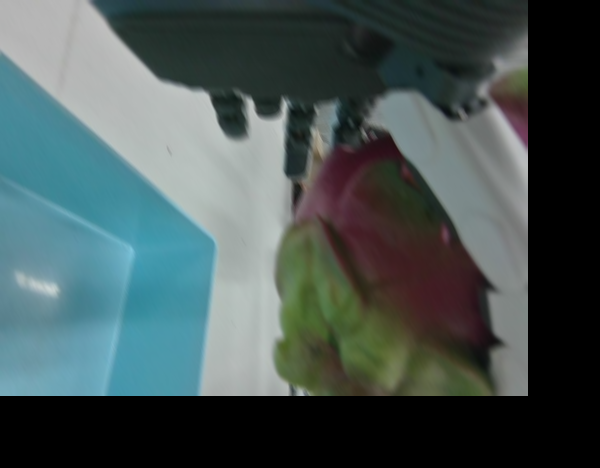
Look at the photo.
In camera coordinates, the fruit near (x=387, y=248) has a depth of 10.2cm.
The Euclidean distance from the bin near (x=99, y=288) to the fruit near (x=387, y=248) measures 36.0cm.
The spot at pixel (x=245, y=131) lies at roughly 20.3cm from the camera.
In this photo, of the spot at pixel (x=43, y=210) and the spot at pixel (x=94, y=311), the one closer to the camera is the spot at pixel (x=43, y=210).
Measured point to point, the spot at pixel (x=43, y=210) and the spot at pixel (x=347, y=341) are 31.0cm apart.
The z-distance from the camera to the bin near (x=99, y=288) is 38.9cm.
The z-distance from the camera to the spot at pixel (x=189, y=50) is 8.6cm.
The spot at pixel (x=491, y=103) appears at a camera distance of 7.6cm.
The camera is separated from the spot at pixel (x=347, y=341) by 9.9cm.
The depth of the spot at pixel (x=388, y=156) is 10.9cm.
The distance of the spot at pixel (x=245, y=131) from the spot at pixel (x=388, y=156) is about 10.6cm.
